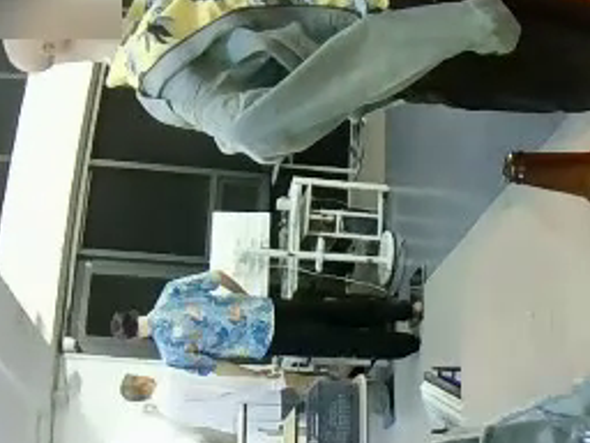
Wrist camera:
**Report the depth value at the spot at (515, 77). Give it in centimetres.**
146.8 cm

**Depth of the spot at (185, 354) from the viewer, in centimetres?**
421.7 cm

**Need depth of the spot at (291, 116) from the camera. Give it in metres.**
1.275 m

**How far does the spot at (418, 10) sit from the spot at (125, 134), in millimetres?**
5380 mm

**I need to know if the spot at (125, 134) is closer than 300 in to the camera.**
Yep

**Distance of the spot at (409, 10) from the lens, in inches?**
53.4 in

